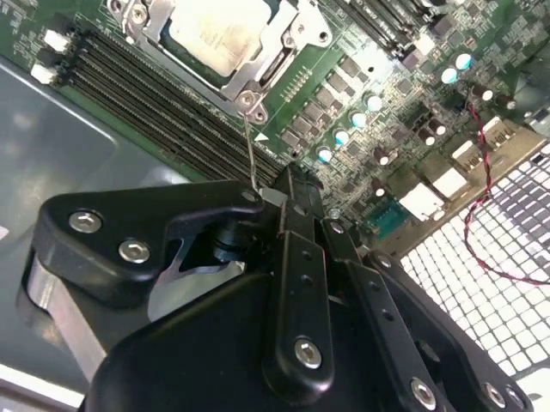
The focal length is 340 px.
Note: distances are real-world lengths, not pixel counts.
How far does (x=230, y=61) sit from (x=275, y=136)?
0.168 ft

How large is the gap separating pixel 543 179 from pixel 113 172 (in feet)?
0.774

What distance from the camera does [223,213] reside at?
3.91 inches

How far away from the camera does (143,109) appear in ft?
0.661

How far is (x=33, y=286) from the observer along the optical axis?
0.238 feet

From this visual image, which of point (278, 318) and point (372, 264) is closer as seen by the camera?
point (278, 318)

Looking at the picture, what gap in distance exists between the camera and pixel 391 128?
0.205 meters

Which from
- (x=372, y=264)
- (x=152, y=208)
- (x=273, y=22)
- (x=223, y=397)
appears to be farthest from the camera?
(x=273, y=22)

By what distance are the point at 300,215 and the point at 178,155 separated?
125mm

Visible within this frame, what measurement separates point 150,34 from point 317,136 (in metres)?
0.107

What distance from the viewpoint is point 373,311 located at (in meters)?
0.081

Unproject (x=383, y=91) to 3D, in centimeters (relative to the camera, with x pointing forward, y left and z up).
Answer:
(19.4, -6.3, 6.5)

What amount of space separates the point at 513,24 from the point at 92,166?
0.252 meters

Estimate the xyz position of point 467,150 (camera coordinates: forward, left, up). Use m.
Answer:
(0.195, -0.112, 0.031)

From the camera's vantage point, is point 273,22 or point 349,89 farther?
point 349,89

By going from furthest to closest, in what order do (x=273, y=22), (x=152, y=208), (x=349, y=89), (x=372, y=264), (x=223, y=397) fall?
(x=349, y=89), (x=273, y=22), (x=372, y=264), (x=152, y=208), (x=223, y=397)

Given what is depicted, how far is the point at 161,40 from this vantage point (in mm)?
179

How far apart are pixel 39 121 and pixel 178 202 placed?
0.532 feet

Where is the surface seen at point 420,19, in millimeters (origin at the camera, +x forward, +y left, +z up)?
(168, -73, 92)

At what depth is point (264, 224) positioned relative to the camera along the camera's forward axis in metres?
0.112

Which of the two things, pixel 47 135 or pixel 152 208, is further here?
pixel 47 135

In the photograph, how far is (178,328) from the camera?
0.205 ft

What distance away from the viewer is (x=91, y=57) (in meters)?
0.185
